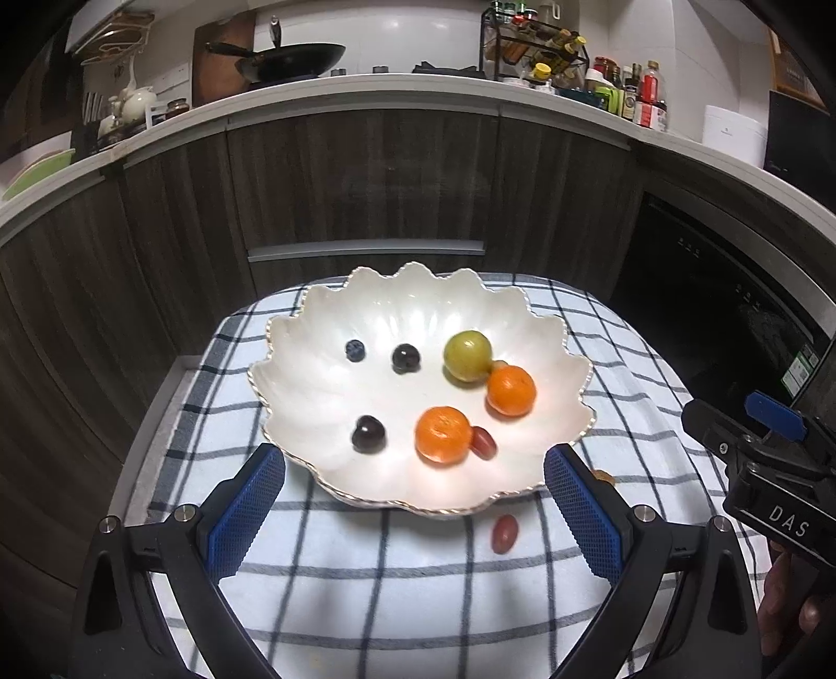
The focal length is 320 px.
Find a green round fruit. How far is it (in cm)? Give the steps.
Pixel: (467, 355)
Opposite edges: (466, 331), (469, 384)
Size in the image = √((469 - 466)² + (384 - 331)²) = 53 px
Real size ≈ 5.1 cm
Depth = focal length · real size / size in the image = 320 · 5.1 / 53 = 30.8 cm
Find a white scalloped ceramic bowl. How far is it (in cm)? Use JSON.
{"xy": [365, 308], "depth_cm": 35.4}
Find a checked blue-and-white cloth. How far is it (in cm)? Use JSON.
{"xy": [418, 590], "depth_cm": 17.5}
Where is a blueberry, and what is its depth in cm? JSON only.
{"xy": [355, 350], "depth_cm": 32.8}
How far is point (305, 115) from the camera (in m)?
0.501
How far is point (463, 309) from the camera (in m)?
0.366
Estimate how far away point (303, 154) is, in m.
0.561
